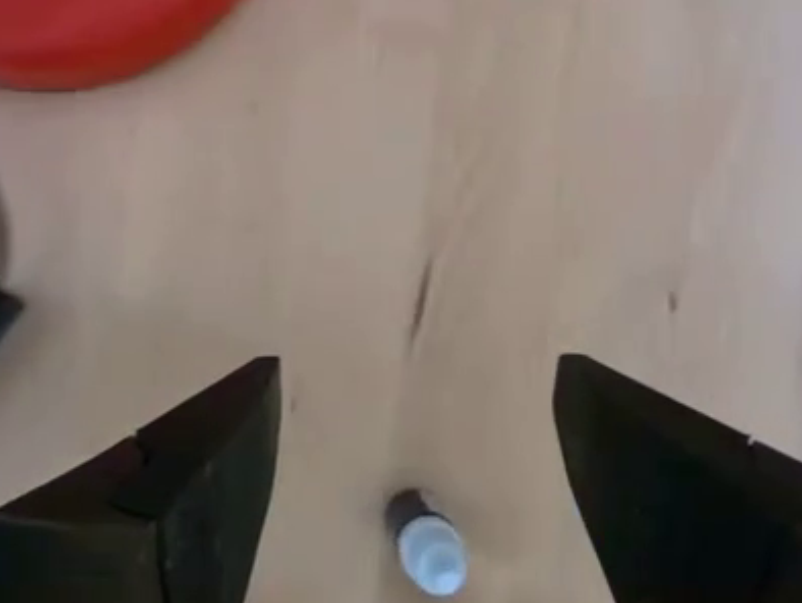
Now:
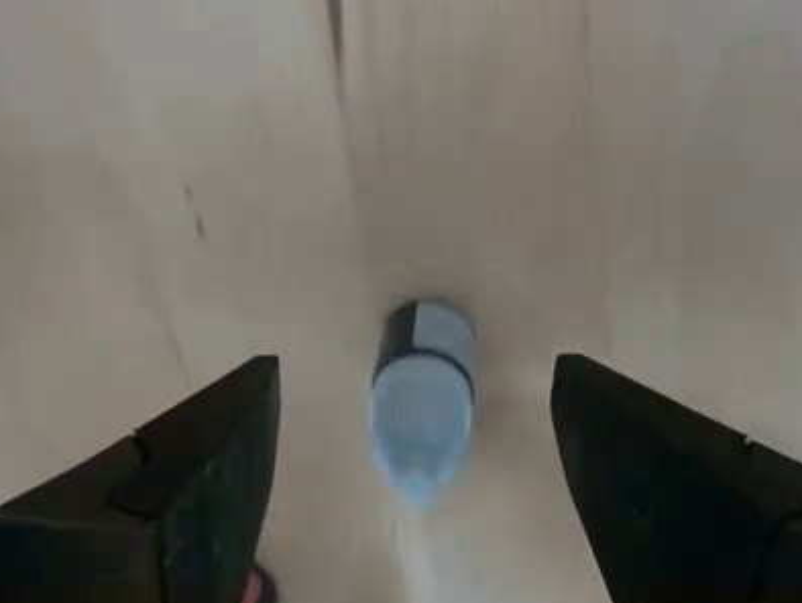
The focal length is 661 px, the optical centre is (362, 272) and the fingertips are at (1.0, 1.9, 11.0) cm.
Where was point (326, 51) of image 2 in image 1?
[406, 332]
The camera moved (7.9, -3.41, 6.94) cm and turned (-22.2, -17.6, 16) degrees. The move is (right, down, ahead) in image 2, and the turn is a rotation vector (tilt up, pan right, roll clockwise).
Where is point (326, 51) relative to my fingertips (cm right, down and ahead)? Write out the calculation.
In image 1: (406, 332)
Lens distortion: small
Corrected for the turn = (406, 332) rotated by (22.2, 17.6, -16) degrees = (607, 17)
Parallax in x = 607 − 326 = 281 px
Pixels from centre = 607 − 362 = 245 px
Depth = (focal length × move right − pixels from centre × move ahead) ÷ parallax = (661 × 7.9 − 245 × 6.94) ÷ 281 = (5221.9 − 1700.3) ÷ 281 = 3521.6 ÷ 281 = 12.5 cm
Right of the camera = (x − centre x) × depth ÷ focal length = (326 − 362) × 12.5 ÷ 661 = -0.7 cm
Down from the camera = (y − centre y) × depth ÷ focal length = (51 − 272) × 12.5 ÷ 661 = -4.2 cm
From the fingertips = (right, down, depth) − fingertips = (-0.7, -4.2, 12.5) − (1.0, 1.9, 11.0) = (-1.7, -6.1, 1.5) cm
Between the fingers? no
